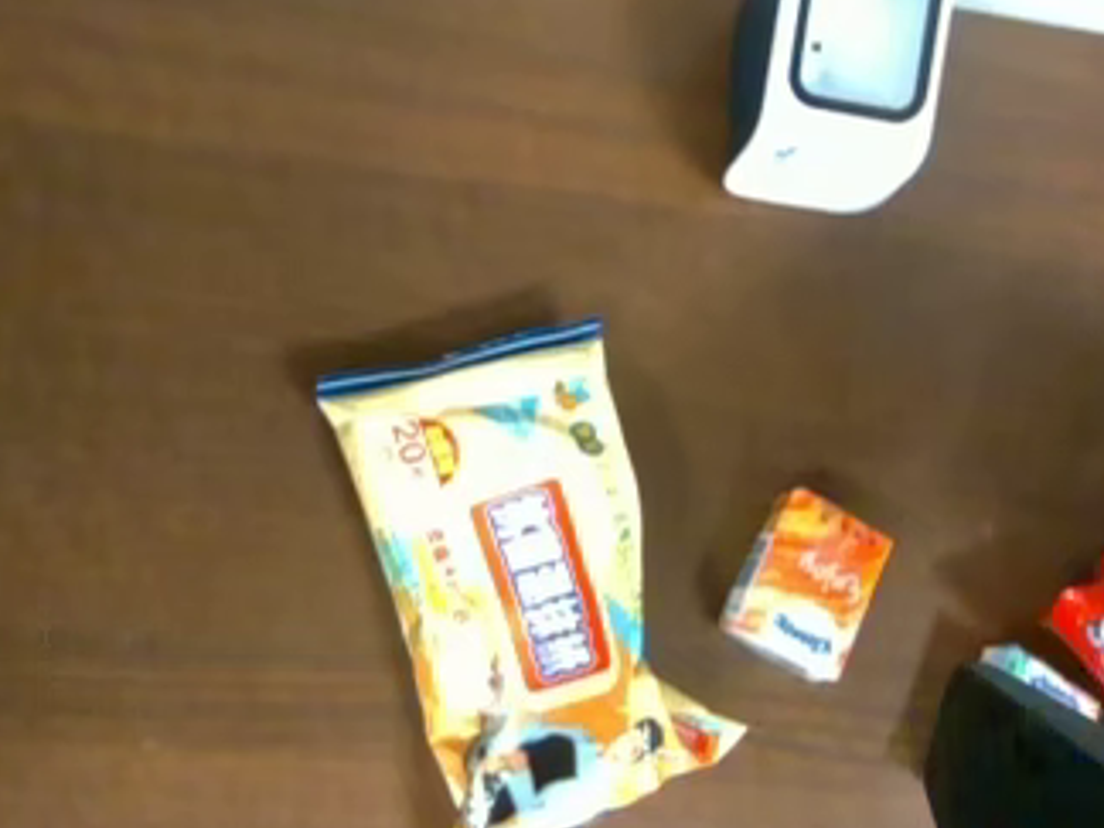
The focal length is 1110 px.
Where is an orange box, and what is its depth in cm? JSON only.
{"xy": [795, 608], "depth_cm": 51.4}
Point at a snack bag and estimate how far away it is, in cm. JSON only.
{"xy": [478, 431], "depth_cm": 50.0}
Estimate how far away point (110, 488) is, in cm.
49.8
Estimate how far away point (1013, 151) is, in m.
0.63
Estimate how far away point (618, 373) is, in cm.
55.4
